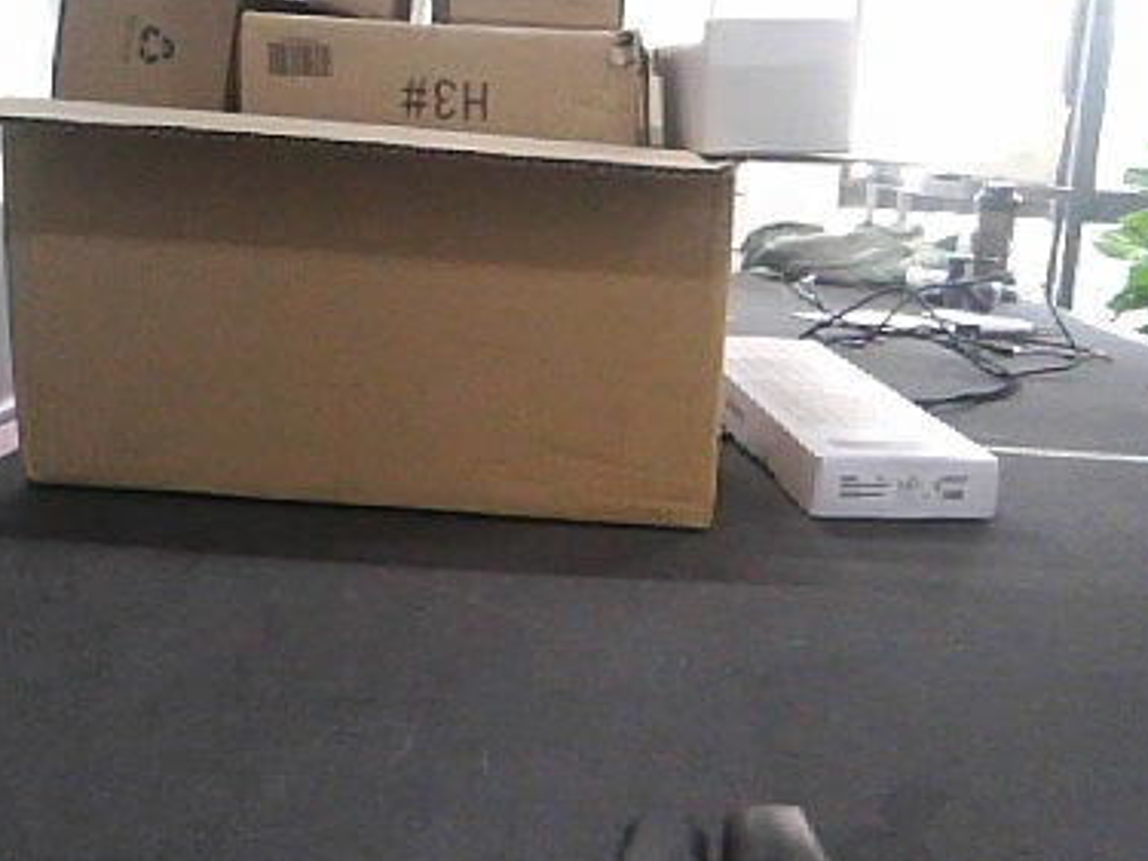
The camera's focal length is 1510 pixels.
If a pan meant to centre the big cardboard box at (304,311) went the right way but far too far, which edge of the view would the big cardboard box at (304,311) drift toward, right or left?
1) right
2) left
1
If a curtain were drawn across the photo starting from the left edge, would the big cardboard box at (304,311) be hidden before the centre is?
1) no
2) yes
2
